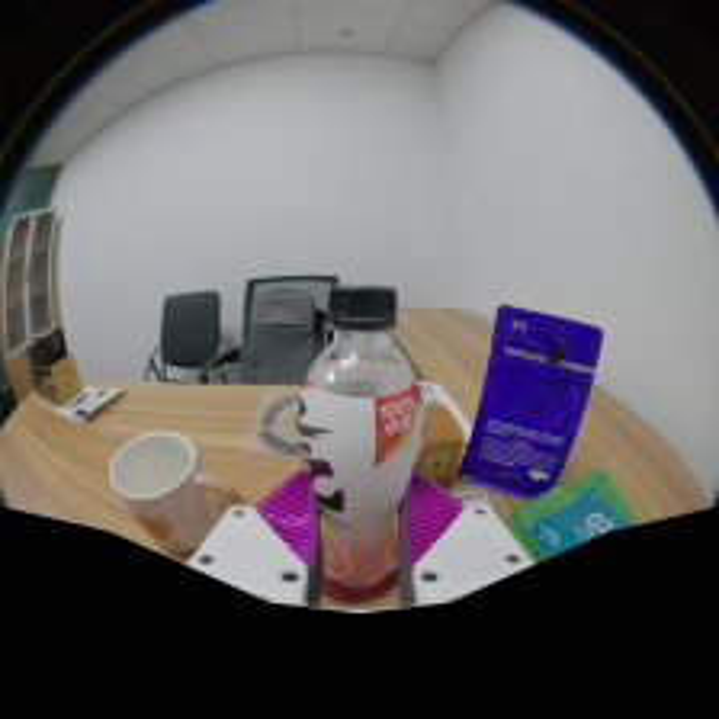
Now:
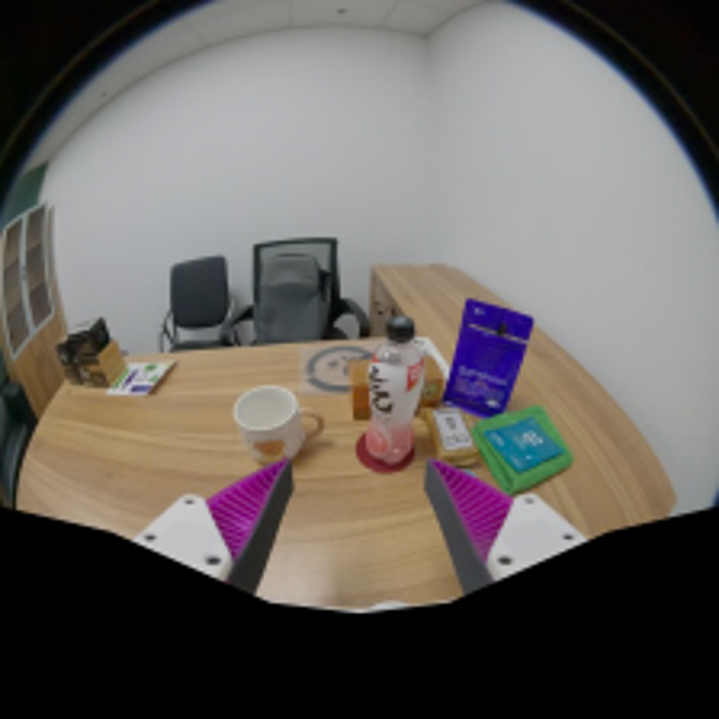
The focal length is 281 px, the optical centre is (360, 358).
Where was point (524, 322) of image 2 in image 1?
[591, 338]
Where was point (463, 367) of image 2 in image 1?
[494, 421]
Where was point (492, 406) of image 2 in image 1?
[539, 478]
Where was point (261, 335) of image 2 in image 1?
[245, 380]
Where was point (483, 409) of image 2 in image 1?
[523, 485]
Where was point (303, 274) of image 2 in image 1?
[296, 313]
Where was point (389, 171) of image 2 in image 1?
[398, 208]
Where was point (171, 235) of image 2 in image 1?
[169, 266]
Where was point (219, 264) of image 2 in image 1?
[212, 300]
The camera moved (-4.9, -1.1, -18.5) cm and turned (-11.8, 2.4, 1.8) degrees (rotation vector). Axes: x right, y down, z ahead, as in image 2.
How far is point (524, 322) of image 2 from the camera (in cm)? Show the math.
Same point in image 1: (591, 338)
Lens distortion: too large to triangulate
Estimated depth ≈ 38.5 cm
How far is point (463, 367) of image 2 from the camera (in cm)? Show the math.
Same point in image 1: (494, 421)
Lens distortion: too large to triangulate
Estimated depth ≈ 46.2 cm
